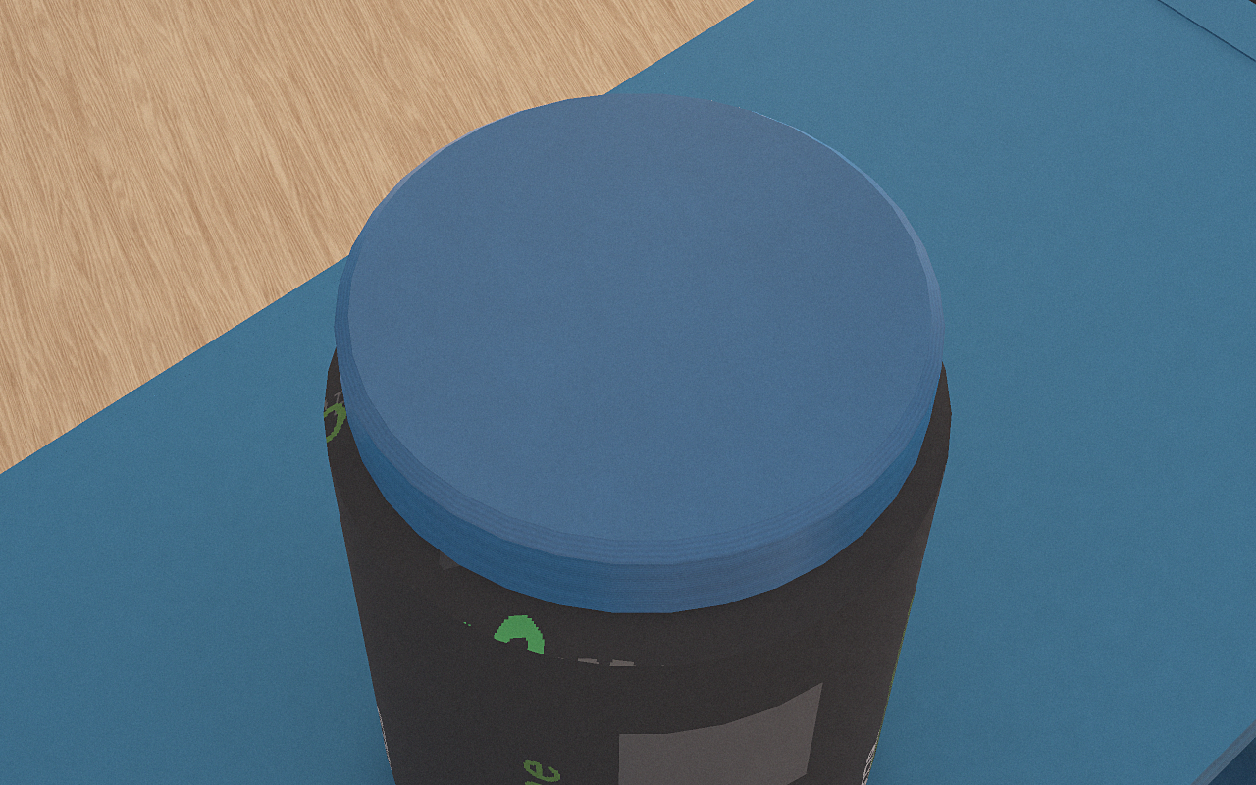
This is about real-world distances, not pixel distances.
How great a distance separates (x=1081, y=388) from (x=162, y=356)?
7.294ft

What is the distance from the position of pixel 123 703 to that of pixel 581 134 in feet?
0.464

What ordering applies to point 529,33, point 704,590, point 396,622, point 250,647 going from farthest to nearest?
point 529,33
point 250,647
point 396,622
point 704,590

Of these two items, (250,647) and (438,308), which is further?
(250,647)

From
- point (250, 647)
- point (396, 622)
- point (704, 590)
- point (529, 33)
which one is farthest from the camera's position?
point (529, 33)

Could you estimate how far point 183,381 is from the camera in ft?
1.242

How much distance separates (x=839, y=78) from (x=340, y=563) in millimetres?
163

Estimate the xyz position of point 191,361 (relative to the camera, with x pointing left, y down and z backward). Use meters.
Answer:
(0.086, -0.006, -0.382)

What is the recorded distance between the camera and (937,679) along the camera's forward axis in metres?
0.340

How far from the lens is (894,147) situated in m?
0.419

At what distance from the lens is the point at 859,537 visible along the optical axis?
242 millimetres

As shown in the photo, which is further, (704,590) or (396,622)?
(396,622)

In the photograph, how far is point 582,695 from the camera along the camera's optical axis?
9.55 inches

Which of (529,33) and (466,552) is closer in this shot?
(466,552)

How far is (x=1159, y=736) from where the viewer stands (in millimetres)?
334

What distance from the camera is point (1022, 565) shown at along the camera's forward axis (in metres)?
0.355

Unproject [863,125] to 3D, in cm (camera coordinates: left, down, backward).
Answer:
(-5.2, -5.9, -42.4)

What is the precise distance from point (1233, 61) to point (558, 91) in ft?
7.868

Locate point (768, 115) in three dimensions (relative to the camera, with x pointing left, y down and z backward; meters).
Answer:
(-0.031, -0.061, -0.425)

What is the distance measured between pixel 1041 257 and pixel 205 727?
193 millimetres

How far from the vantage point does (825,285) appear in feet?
0.810

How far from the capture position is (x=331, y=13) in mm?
2893

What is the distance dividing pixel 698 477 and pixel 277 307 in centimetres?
18.2
